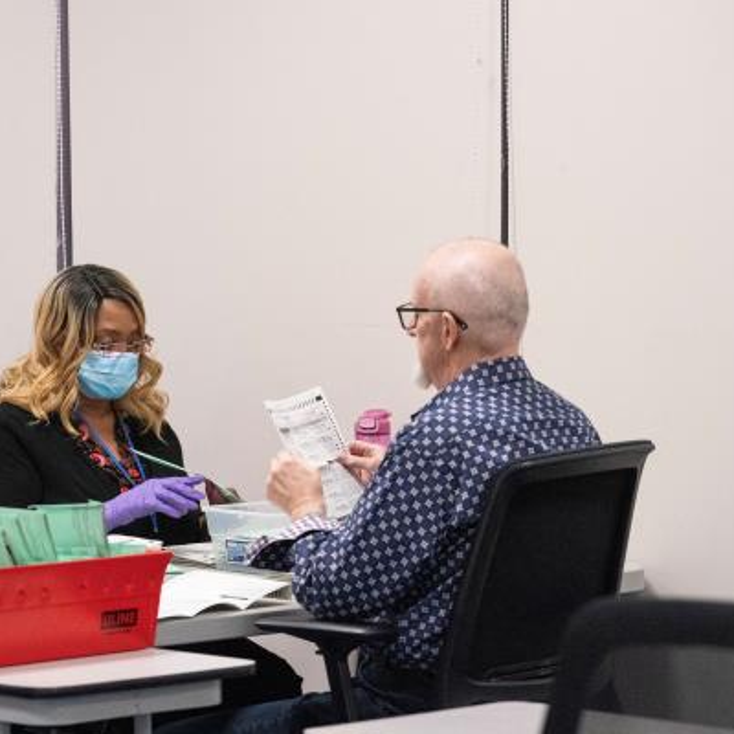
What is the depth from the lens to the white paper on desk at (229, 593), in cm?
507.0
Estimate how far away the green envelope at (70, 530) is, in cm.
434.6
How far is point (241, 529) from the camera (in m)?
5.58
